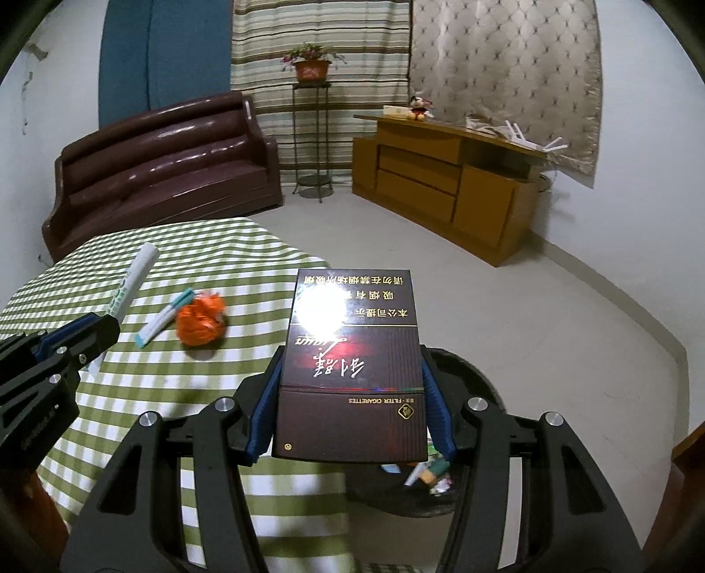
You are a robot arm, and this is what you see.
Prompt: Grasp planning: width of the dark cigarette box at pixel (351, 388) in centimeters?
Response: about 4.9 centimeters

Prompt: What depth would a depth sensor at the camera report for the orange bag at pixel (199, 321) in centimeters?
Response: about 19.8 centimeters

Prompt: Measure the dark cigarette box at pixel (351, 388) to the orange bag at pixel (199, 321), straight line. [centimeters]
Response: about 16.7 centimeters

